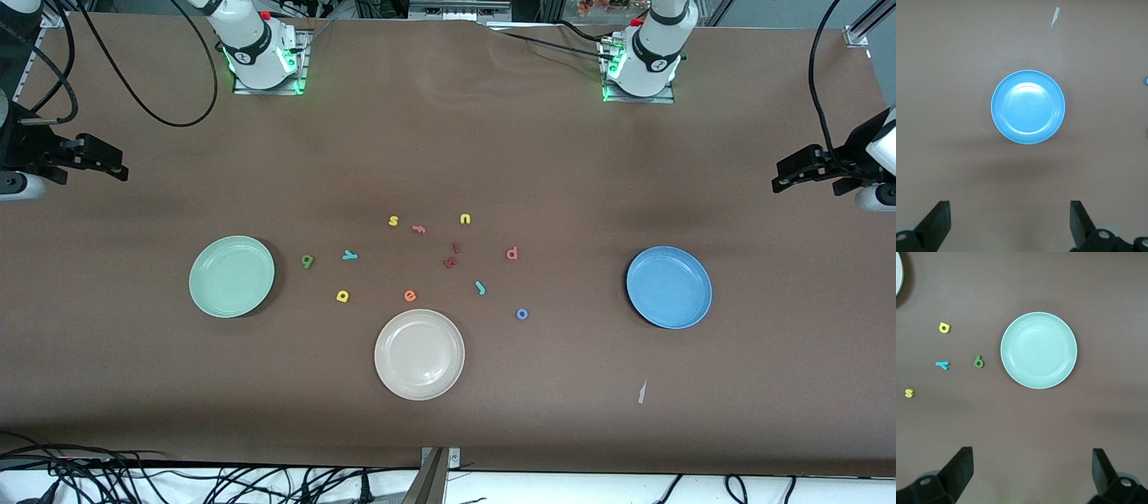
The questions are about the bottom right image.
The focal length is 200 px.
Q1. Check the distance from my fingertips to the green plate at (1039, 350). [metres] No need to be exact.
A1. 0.41 meters

